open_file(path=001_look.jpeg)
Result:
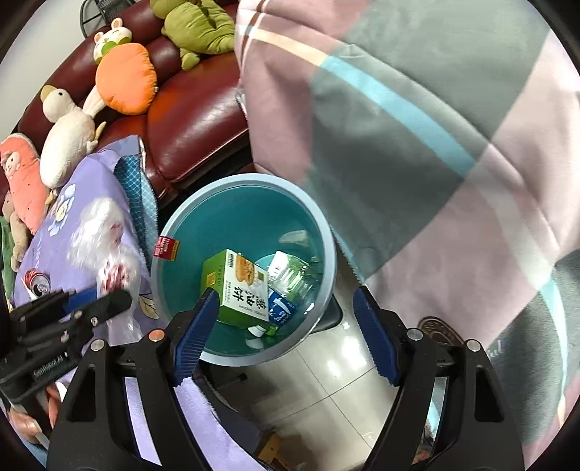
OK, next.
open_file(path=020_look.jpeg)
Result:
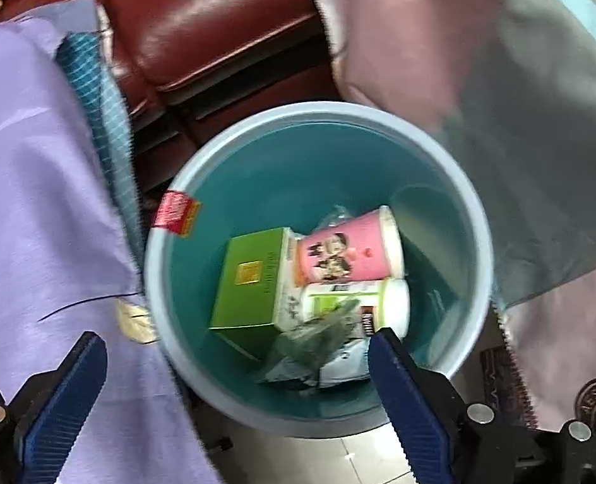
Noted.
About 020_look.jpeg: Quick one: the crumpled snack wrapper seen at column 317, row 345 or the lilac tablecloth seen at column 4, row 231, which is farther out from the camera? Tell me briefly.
Farther: the crumpled snack wrapper
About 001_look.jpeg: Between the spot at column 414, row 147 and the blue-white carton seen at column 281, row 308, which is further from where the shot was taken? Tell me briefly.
The more distant is the blue-white carton seen at column 281, row 308.
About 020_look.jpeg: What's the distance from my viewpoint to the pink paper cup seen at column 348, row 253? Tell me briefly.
Its depth is about 34.2 cm.
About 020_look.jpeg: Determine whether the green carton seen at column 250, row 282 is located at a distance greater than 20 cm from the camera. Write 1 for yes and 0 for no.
1
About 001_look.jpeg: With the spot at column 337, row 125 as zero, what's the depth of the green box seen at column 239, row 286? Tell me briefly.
Roughly 15.0 cm farther from the camera.
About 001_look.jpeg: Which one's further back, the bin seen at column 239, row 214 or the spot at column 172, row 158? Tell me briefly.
It would be the spot at column 172, row 158.
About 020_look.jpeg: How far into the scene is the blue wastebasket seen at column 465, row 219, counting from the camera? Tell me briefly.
About 24.6 cm from the camera.
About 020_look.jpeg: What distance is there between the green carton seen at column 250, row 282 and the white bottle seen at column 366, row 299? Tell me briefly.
roughly 9.8 cm
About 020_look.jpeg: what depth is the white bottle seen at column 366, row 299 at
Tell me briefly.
Looks like 31.3 cm.
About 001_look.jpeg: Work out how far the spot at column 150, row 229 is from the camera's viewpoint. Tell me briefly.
The camera is 37.2 cm from the spot at column 150, row 229.
